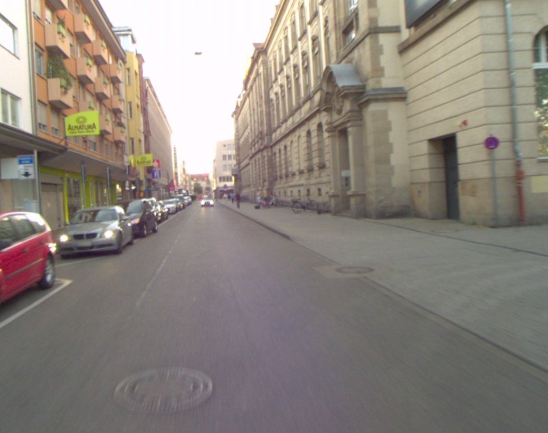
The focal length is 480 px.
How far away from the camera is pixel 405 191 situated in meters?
20.8

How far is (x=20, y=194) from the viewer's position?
20534mm

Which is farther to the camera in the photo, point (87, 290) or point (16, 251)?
point (87, 290)

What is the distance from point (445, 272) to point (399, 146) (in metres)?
12.0

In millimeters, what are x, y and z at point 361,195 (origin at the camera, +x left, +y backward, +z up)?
(-3703, -21793, 942)

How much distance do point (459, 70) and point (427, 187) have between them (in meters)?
4.65

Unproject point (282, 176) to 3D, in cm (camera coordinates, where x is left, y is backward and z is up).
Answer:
(-54, -4791, 406)

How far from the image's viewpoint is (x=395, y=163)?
20.7 m

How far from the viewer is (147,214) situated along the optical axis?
64.0 feet

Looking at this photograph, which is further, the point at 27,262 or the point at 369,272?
the point at 369,272

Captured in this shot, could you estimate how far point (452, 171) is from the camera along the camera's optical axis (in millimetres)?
18950

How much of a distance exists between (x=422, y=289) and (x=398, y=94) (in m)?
13.9

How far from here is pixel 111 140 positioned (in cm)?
3838

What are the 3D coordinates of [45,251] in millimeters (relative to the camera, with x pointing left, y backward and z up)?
(4205, -8338, -641)

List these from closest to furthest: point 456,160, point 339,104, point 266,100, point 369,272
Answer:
point 369,272
point 456,160
point 339,104
point 266,100

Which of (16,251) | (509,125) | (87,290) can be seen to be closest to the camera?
(16,251)

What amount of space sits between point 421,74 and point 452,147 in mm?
3087

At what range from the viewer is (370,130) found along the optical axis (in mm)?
20904

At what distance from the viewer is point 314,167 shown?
3439cm

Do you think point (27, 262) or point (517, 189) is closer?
point (27, 262)

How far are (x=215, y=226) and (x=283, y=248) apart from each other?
11118 millimetres

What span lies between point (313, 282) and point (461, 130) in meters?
10.4

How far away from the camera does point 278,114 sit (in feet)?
161
